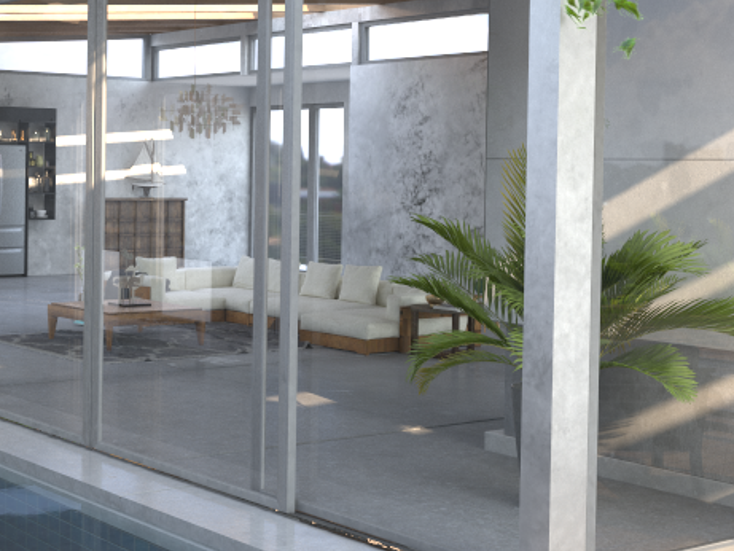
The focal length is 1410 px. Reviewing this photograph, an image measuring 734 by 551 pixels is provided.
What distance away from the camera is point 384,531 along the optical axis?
6.34 metres

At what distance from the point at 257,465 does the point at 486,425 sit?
1481 mm

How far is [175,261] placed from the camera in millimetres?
7381

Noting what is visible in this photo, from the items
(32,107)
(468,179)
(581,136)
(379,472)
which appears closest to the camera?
(581,136)

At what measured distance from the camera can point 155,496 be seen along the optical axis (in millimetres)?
7009

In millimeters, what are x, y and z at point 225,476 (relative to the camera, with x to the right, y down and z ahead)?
(-712, 1009, 7104)

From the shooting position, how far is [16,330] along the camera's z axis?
28.7 feet

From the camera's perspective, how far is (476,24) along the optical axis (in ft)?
19.1

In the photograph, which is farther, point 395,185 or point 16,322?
point 16,322

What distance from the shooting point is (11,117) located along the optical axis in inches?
344

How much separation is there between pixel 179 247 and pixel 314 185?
3.50ft

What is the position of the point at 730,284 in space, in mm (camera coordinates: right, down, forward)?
(1532, 31, 6264)

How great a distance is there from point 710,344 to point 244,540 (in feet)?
7.09

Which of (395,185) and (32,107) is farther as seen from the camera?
(32,107)

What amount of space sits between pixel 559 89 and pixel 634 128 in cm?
53

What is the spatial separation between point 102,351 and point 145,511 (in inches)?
56.5

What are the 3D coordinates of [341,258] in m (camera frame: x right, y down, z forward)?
(-0.12, -0.08, 6.51)

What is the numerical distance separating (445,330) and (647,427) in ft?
2.93

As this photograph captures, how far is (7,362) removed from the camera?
887cm

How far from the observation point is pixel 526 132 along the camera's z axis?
5.65 metres

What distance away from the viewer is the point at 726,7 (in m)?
6.13

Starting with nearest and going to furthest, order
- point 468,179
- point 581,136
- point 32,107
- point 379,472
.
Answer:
point 581,136 → point 468,179 → point 379,472 → point 32,107

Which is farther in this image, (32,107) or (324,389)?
(32,107)
